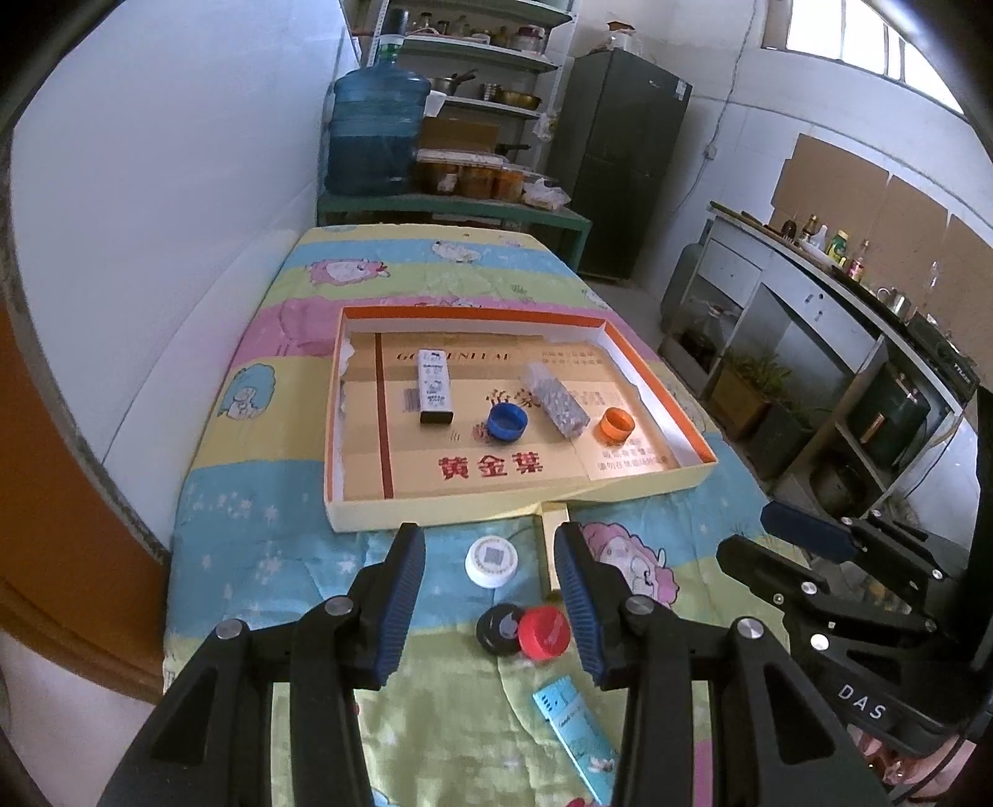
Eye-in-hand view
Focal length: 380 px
<question>Would the light blue packet at 573,732 need a longer hook than the orange cap at 617,424 to pull it in to the camera?</question>
<answer>no</answer>
<question>If the camera focused exactly on the blue cap at 506,423, would the red cap at 545,632 be blurred because it lies in front of the focus or behind the focus?</question>
<answer>in front of the focus</answer>
<question>Making a collage where they overlap and the real depth order is kept, which of the orange cap at 617,424 or the light blue packet at 573,732 goes in front?</question>
<answer>the light blue packet</answer>
